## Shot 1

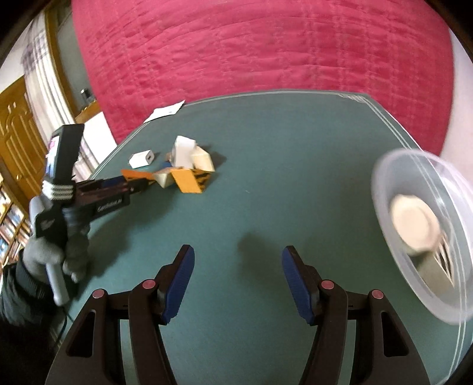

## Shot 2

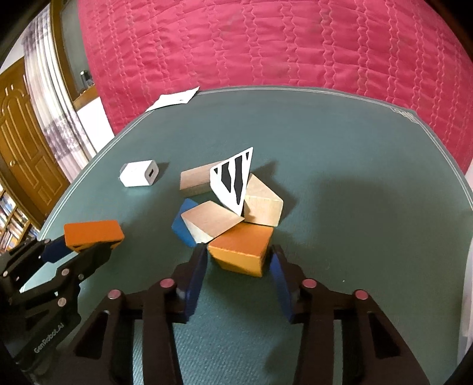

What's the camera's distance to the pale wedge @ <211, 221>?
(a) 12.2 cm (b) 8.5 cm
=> (a)
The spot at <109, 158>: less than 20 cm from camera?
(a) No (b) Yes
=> (a)
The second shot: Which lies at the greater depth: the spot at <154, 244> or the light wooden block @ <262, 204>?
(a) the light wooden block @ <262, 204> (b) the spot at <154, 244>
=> (b)
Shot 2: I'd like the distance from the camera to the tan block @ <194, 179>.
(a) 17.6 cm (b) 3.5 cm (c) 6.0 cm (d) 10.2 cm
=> (a)
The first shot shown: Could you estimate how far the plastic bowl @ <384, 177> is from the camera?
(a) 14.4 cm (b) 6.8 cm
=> (a)
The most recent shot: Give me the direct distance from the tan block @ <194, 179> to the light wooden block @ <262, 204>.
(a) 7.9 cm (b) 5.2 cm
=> (a)
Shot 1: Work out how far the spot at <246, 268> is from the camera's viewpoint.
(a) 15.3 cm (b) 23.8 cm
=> (a)
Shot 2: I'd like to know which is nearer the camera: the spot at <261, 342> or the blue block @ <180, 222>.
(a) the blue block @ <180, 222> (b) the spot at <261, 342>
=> (b)
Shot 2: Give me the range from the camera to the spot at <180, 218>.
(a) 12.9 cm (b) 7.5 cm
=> (a)
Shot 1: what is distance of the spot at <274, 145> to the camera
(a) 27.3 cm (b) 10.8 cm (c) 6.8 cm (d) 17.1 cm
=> (a)
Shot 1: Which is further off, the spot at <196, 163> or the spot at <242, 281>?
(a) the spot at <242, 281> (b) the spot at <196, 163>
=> (b)
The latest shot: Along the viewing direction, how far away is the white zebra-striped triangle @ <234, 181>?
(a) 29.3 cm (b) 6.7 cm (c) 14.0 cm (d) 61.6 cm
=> (c)
